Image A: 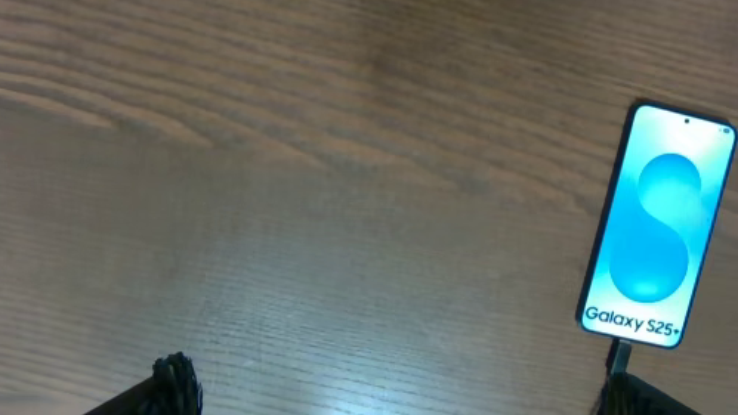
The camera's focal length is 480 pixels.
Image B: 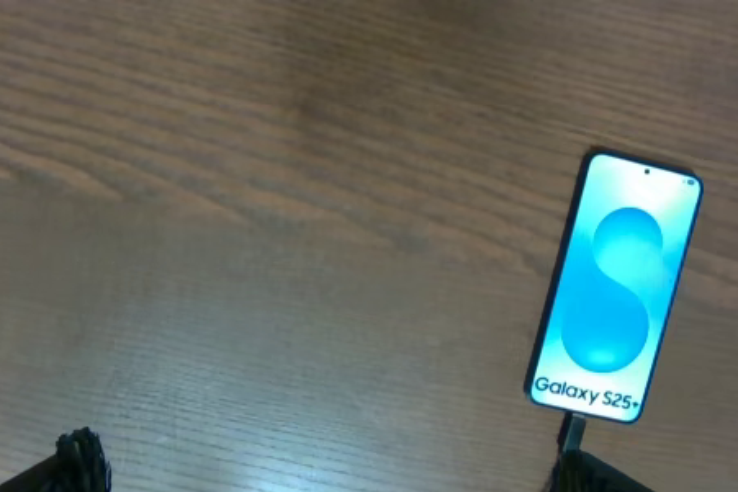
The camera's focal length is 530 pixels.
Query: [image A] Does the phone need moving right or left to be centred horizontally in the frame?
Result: Left
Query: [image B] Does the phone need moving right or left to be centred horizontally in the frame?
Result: Left
